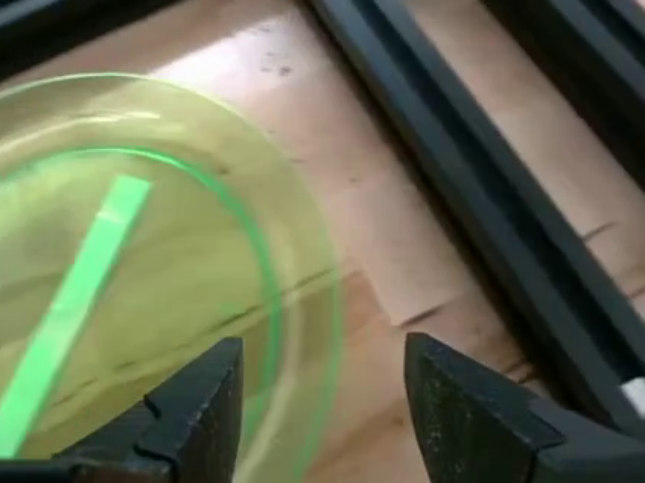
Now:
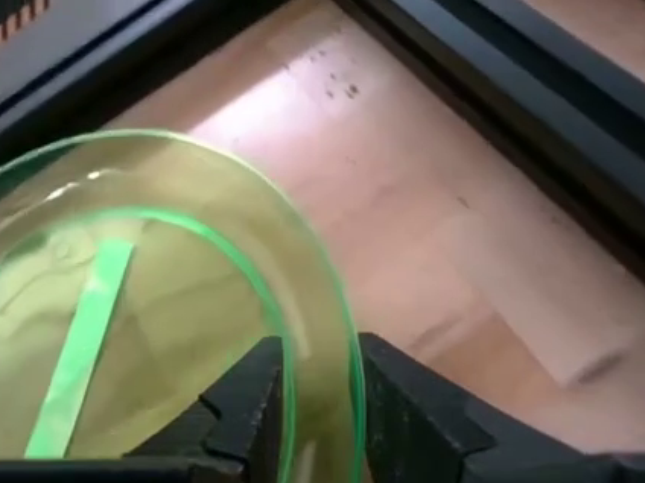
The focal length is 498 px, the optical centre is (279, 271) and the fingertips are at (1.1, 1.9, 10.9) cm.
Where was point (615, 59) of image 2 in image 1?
[478, 96]
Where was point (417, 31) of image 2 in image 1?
[343, 37]
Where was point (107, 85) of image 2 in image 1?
[67, 20]
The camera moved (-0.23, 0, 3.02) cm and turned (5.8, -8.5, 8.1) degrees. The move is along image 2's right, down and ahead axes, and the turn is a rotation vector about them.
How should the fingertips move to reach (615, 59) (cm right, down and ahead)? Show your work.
Same point in image 1: (478, 96)
Lens distortion: small
With the camera's turn undone = (478, 96) rotated by (-5.8, 8.5, -8.1) degrees = (536, 109)
Shift in x = 536 - 615 = -79 px
Pixels from centre = 536 - 279 = 257 px
Depth = (focal length * move right - pixels from centre * move ahead) / shift = (498 * (-0.23) - 257 * 3.02) / (-79) = (-114.54 - 776.14) / (-79) = -890.68 / (-79) = 11.3 cm
Right of the camera = (x - centre x) * depth / focal length = (615 - 279) * 11.3 / 498 = 7.6 cm
Down from the camera = (y - centre y) * depth / focal length = (59 - 271) * 11.3 / 498 = -4.8 cm
From the fingertips = (right, down, depth) - fingertips = (7.6, -4.8, 11.3) - (1.1, 1.9, 10.9) = (6.5, -6.7, 0.4) cm
Would the fingertips close on that exact spot? no
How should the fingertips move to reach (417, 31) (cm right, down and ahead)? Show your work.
Same point in image 1: (343, 37)
Lens distortion: small
With the camera's turn undone = (343, 37) rotated by (-5.8, 8.5, -8.1) degrees = (385, 79)
Shift in y = 79 - 31 = 48 px
Pixels from centre = 79 - 271 = -192 px
Depth = (focal length * move down - pixels from centre * move ahead) / shift = (498 * 0 - (-192) * 3.02) / 48 = (0 - (-579.84)) / 48 = 579.84 / 48 = 12.1 cm
Right of the camera = (x - centre x) * depth / focal length = (417 - 279) * 12.1 / 498 = 3.4 cm
Down from the camera = (y - centre y) * depth / focal length = (31 - 271) * 12.1 / 498 = -5.8 cm
From the fingertips = (right, down, depth) - fingertips = (3.4, -5.8, 12.1) - (1.1, 1.9, 10.9) = (2.3, -7.7, 1.2) cm
Would the fingertips close on that exact spot? no
